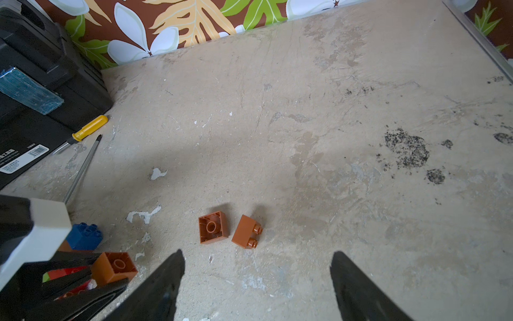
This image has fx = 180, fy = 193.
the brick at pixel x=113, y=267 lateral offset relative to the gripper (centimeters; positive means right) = -15.7
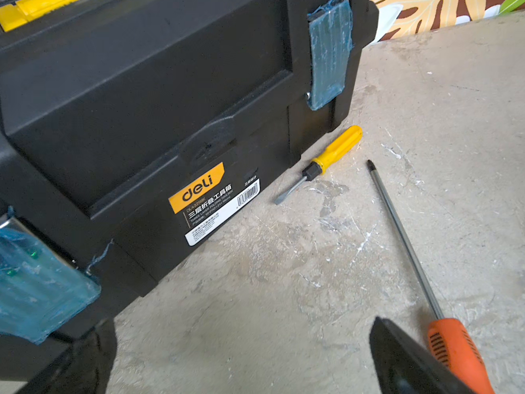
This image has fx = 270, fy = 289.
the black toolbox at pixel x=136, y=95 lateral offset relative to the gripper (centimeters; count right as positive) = -5.7
